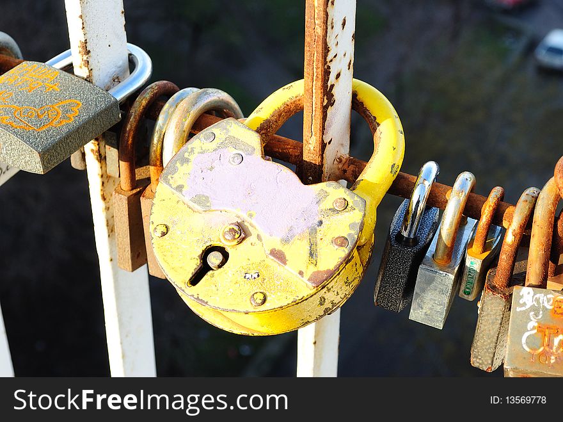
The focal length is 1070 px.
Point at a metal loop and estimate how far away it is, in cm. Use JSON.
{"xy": [133, 129], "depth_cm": 55.4}
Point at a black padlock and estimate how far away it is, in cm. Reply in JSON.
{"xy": [407, 244], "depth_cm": 52.6}
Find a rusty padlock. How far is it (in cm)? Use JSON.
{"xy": [269, 219], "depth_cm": 47.7}
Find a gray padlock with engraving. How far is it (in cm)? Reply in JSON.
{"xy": [501, 290], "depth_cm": 49.0}
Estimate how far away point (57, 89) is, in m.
0.55
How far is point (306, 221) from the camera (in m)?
0.48
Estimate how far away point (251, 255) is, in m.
0.48
